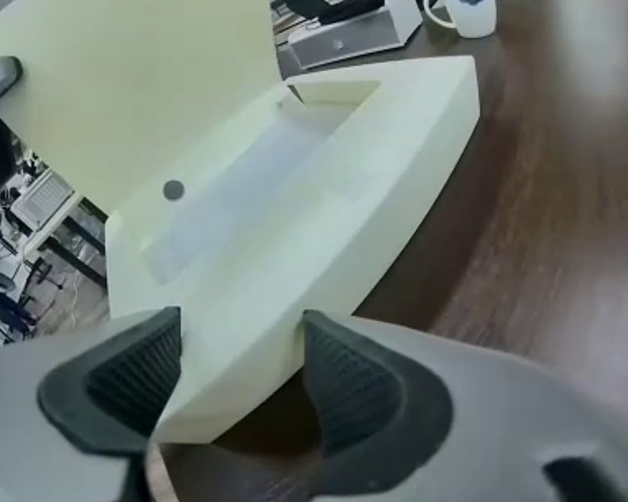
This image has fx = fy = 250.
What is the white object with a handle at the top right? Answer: A mug
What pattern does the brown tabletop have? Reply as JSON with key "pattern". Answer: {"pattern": "wood grain"}
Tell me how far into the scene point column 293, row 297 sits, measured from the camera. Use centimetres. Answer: 11.0
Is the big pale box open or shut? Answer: The big pale box is open.
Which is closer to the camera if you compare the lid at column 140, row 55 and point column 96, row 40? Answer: point column 96, row 40
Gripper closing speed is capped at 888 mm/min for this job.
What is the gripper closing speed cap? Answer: The gripper closing speed is capped at 888 mm/min.
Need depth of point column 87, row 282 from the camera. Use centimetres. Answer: 187.4
